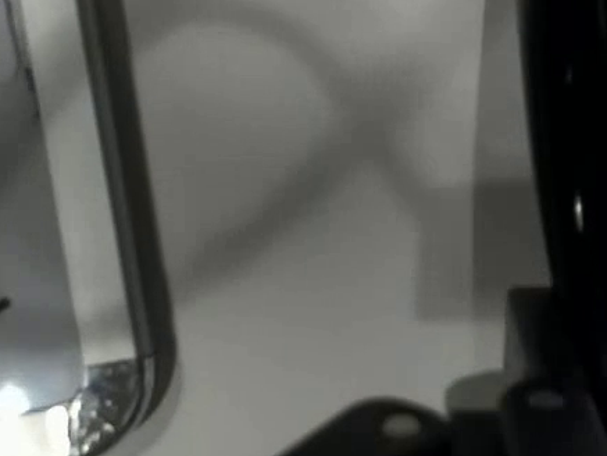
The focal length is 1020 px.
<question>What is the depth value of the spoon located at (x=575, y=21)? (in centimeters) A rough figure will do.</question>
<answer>15 centimeters</answer>
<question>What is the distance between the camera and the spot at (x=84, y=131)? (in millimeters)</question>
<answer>212 millimeters</answer>
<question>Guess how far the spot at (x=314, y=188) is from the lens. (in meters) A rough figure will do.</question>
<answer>0.21 meters</answer>
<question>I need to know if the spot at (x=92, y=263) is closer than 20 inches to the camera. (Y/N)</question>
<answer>Y</answer>
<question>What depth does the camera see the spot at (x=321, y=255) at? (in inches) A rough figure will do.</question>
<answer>8 inches</answer>
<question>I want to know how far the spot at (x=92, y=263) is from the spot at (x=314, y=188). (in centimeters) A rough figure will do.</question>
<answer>5 centimeters</answer>
